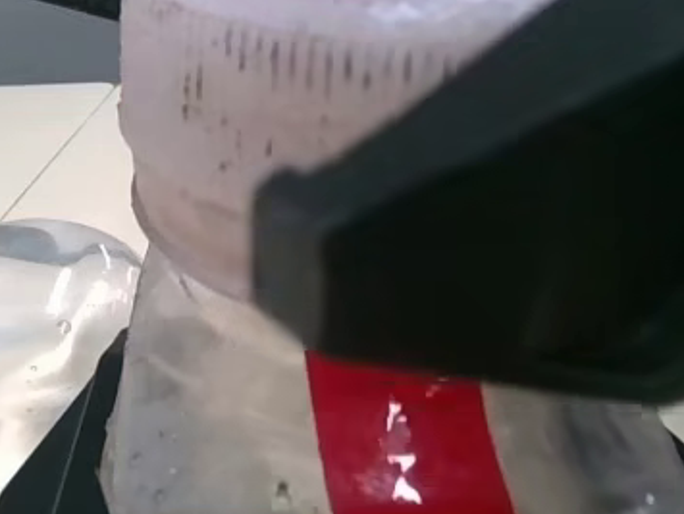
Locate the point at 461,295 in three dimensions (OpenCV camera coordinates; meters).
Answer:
(0.008, 0.003, 0.053)

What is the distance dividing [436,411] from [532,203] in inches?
0.71

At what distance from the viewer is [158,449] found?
0.059 metres

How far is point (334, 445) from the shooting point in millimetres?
58

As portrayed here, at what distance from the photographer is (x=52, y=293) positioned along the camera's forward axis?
0.882 ft

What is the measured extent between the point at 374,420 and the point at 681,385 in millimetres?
22

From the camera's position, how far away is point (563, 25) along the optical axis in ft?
0.173

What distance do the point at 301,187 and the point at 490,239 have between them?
14mm

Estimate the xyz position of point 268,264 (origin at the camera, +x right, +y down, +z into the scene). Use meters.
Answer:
(-0.006, 0.001, 0.058)

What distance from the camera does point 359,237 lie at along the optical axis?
55 millimetres

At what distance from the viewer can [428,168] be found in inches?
2.27

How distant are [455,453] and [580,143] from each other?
2.4cm

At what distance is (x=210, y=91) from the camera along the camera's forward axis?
5.7 centimetres

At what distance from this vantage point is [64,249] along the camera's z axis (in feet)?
0.878

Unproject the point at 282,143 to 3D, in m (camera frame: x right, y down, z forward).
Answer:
(-0.005, -0.009, 0.058)

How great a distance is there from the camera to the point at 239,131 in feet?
0.190

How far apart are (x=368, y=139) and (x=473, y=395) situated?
22 mm
